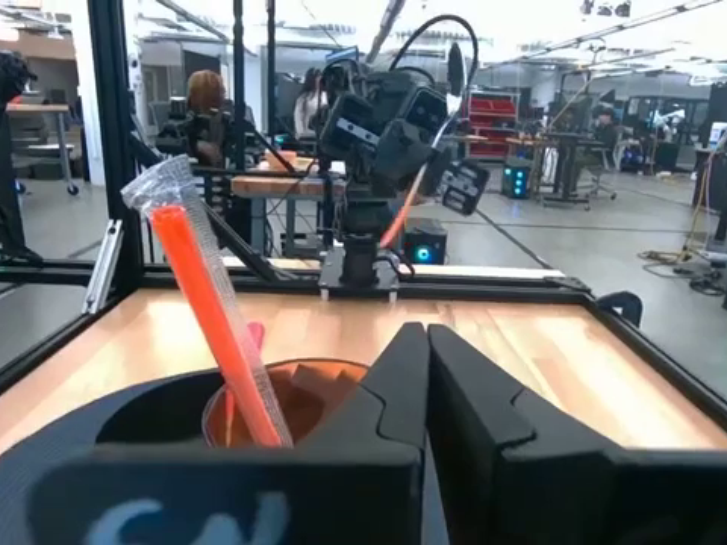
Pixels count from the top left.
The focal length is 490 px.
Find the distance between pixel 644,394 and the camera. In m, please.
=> About 0.557 m from the camera.
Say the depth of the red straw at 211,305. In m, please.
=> It's roughly 0.122 m from the lens.
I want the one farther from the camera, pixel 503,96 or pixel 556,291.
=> Pixel 503,96 is further away.
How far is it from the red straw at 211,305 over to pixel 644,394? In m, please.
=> Looks like 0.584 m.
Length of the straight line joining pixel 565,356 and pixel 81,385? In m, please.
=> 0.584 m
